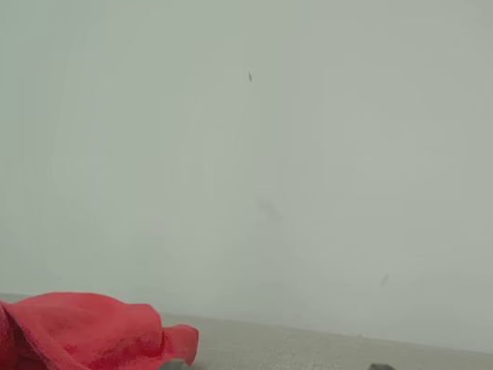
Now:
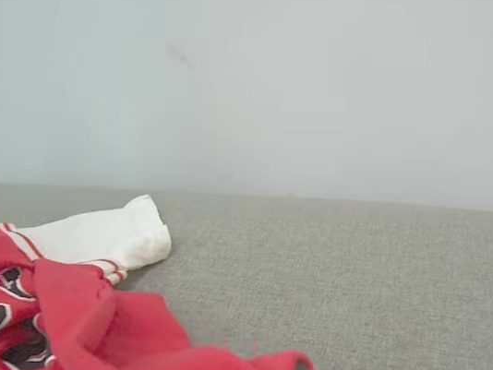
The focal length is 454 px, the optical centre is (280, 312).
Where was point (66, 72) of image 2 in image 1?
[167, 214]
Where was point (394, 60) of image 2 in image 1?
[471, 226]
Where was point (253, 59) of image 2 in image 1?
[341, 217]
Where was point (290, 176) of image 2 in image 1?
[362, 320]
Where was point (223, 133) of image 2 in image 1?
[303, 276]
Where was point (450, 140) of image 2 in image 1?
out of view
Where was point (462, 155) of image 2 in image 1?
out of view
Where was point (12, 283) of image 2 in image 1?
out of view
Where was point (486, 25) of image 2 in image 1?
out of view
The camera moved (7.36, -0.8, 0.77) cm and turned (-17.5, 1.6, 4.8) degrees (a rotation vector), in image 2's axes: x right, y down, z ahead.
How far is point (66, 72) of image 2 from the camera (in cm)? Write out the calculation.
Match in image 1: (167, 214)
Lens distortion: too large to triangulate
Depth: about 56.2 cm
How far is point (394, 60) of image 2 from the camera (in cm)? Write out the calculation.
Match in image 1: (471, 226)
Lens distortion: small
Without the rotation = (471, 226) rotated by (17.5, -1.6, -4.8) degrees = (463, 53)
Shift in x = 463 - 394 = 69 px
Pixels from centre = 463 - 280 = 183 px
Depth = (focal length * move right - pixels from centre * move ahead) / shift = (454 * 7.36 - 183 * 0.77) / 69 = (3341.44 - 140.91) / 69 = 3200.53 / 69 = 46.4 cm
